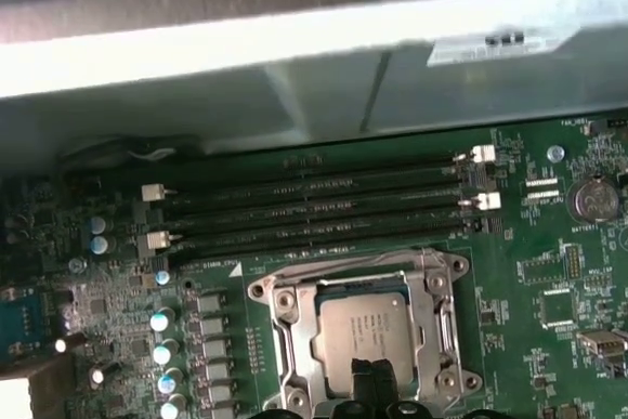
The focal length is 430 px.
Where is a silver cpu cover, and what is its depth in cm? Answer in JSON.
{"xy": [336, 315], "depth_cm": 19.2}
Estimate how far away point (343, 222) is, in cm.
19.7
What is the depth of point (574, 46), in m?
0.099
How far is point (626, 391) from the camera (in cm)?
20.3
